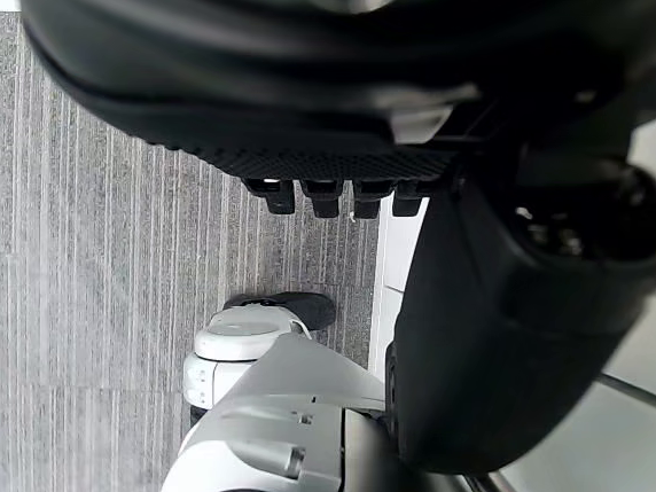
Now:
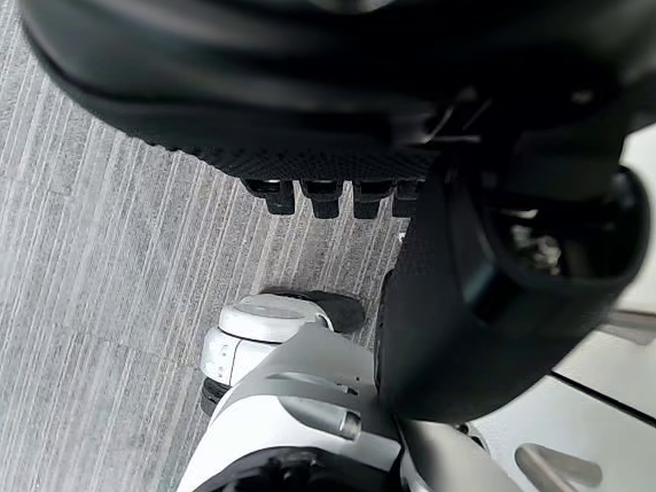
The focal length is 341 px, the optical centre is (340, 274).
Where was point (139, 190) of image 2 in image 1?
[79, 230]
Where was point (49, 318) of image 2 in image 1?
[25, 380]
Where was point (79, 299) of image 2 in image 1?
[49, 355]
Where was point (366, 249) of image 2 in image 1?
[321, 236]
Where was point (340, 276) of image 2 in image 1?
[302, 269]
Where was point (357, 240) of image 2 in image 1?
[310, 229]
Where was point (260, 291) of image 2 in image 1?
[227, 303]
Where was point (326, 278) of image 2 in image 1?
[289, 273]
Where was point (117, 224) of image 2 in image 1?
[66, 270]
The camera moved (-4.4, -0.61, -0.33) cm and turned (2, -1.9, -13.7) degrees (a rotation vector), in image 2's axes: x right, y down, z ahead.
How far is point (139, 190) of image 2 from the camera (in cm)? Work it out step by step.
Match in image 1: (79, 230)
Lens distortion: small
Corrected for the turn = (79, 230) rotated by (-2, 1.9, 13.7) degrees = (114, 186)
Parallax in x = 114 - 139 = -25 px
Pixels from centre = 114 - 340 = -226 px
Depth = (focal length * move right - pixels from centre * move ahead) / parallax = (341 * (-4.4) - (-226) * (-0.33)) / (-25) = (-1500.4 - 74.58) / (-25) = -1574.98 / (-25) = 63.0 cm
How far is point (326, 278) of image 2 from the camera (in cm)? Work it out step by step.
Match in image 1: (289, 273)
Lens distortion: small
Corrected for the turn = (289, 273) rotated by (-2, 1.9, 13.7) degrees = (301, 274)
Parallax in x = 301 - 326 = -25 px
Pixels from centre = 301 - 340 = -39 px
Depth = (focal length * move right - pixels from centre * move ahead) / parallax = (341 * (-4.4) - (-39) * (-0.33)) / (-25) = (-1500.4 - 12.87) / (-25) = -1513.27 / (-25) = 60.5 cm
